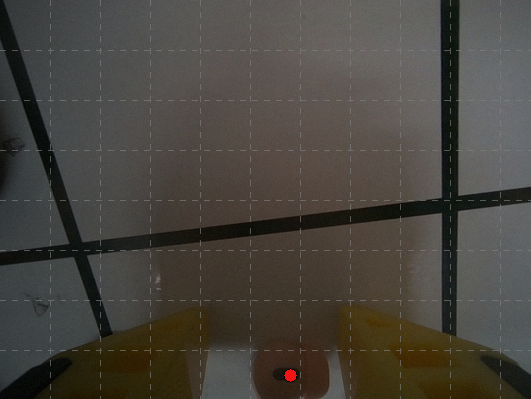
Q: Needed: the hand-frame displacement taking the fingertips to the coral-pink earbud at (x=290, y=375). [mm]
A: right by 5mm, down by 6mm and back by 12mm
